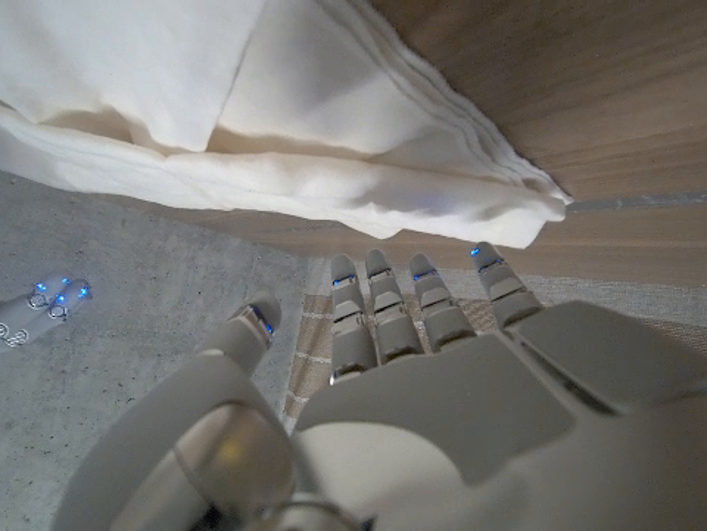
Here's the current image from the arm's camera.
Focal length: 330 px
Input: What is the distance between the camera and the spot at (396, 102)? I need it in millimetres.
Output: Depth: 136 mm.
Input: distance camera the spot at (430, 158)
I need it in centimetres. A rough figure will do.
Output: Depth: 17 cm.
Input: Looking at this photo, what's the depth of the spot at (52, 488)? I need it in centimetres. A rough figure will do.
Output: About 65 cm from the camera.
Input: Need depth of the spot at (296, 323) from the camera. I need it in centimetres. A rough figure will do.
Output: 99 cm.
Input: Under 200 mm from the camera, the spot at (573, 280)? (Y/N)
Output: N.
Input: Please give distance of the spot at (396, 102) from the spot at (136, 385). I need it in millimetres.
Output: I'd say 864 mm.
